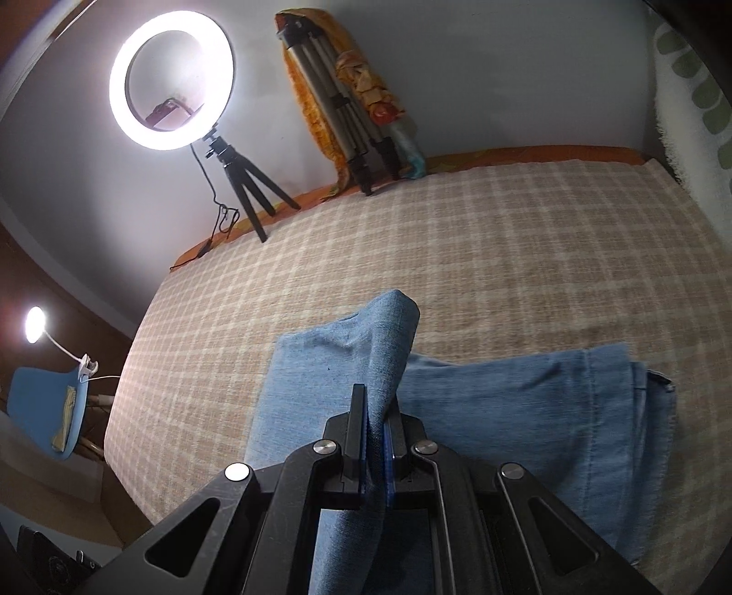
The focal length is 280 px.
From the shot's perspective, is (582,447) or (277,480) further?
(582,447)

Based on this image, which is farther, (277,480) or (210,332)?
(210,332)

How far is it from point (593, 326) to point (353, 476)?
222 mm

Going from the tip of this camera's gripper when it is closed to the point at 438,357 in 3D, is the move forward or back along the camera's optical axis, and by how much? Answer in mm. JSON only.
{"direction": "forward", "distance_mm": 97}

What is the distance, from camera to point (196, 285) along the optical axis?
0.508 m

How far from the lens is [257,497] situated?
0.199ft

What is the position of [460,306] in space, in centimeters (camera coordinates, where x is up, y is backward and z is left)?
(0.8, -24.3, -8.2)

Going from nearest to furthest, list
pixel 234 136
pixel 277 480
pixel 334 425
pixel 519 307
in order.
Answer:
pixel 277 480
pixel 334 425
pixel 519 307
pixel 234 136

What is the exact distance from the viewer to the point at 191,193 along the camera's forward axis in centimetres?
52.1

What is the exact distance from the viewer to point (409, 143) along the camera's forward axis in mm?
351

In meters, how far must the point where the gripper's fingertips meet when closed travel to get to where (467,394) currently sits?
0.072

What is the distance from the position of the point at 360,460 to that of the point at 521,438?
113mm

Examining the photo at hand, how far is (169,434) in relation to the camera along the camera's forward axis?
1.032ft

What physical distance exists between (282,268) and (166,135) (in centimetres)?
33.4

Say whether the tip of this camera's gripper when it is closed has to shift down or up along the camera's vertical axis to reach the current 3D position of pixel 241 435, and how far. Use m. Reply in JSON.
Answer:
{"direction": "down", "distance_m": 0.091}

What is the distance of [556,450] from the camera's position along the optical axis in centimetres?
12.3

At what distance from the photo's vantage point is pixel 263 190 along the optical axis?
18.57 inches

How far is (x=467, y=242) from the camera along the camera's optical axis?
27.7 cm

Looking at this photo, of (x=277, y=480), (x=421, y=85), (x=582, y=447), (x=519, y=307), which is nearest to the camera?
(x=277, y=480)

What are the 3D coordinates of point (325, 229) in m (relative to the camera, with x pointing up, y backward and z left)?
(0.128, -0.396, 0.062)

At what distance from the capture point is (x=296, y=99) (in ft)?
1.050

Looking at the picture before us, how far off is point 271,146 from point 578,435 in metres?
0.570

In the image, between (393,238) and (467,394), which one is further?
(393,238)

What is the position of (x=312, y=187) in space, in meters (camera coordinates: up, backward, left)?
(0.251, -0.501, 0.108)

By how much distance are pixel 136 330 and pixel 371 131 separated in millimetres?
1841

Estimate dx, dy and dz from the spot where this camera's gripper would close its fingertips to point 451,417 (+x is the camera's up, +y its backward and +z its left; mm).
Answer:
(-26, -32, -50)

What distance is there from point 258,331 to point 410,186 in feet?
0.951
